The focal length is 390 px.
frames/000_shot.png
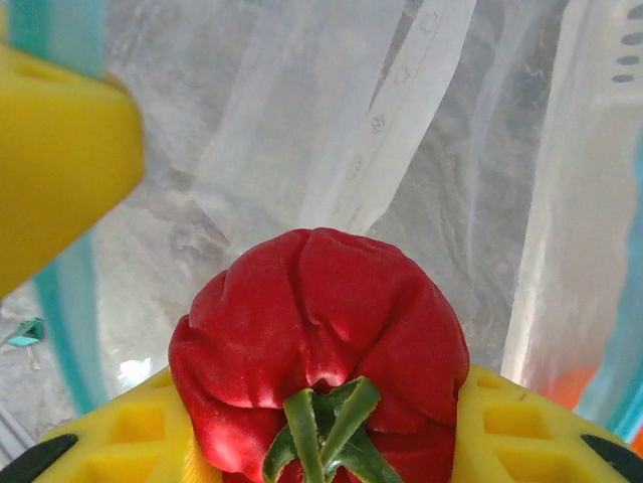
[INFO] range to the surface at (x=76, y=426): 0.066 meters
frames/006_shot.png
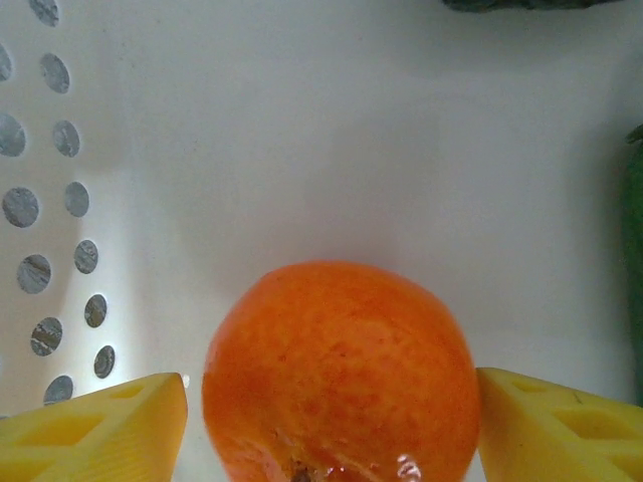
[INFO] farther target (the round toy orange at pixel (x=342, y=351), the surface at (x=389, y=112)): The surface at (x=389, y=112)
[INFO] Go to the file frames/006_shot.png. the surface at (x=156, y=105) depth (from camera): 0.111 meters
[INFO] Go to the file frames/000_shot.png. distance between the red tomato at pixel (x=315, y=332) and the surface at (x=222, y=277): 0.025 meters
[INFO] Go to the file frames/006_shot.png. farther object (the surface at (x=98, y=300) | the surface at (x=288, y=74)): The surface at (x=98, y=300)
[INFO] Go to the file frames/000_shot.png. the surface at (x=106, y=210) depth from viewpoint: 0.061 meters
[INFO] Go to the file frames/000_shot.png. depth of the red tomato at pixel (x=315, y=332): 0.069 meters
